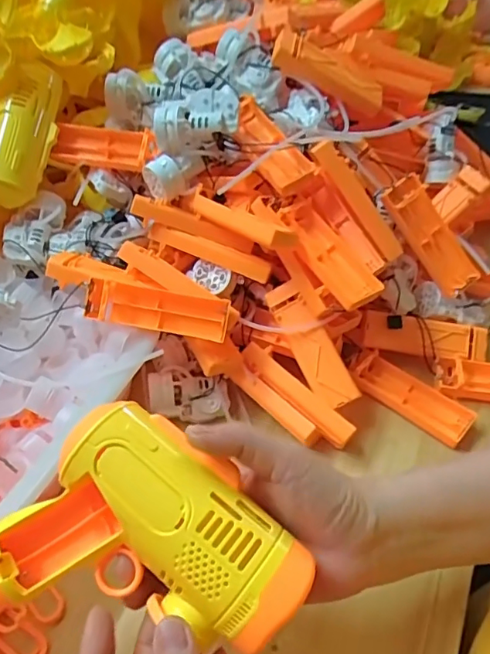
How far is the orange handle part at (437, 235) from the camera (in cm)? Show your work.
Opposite edges: (395, 183), (464, 289)
Real size ~ 10.9 cm
Size in the image = sqrt((464 - 395)**2 + (289 - 183)**2) = 126 px
Focal length ~ 520 px
Distance from the camera = focal length * real size / size in the image = 520 * 10.9 / 126 = 45.0 cm
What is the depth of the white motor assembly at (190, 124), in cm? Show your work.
Opposite edges: (152, 120), (238, 120)
Real size ~ 7.1 cm
Size in the image = 238 - 152 = 86 px
Distance from the camera = focal length * real size / size in the image = 520 * 7.1 / 86 = 42.9 cm
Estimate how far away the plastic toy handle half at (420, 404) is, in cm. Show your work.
Opposite edges: (351, 359), (467, 432)
Real size ~ 11.6 cm
Size in the image = sqrt((467 - 351)**2 + (432 - 359)**2) = 137 px
Distance from the camera = focal length * real size / size in the image = 520 * 11.6 / 137 = 44.0 cm
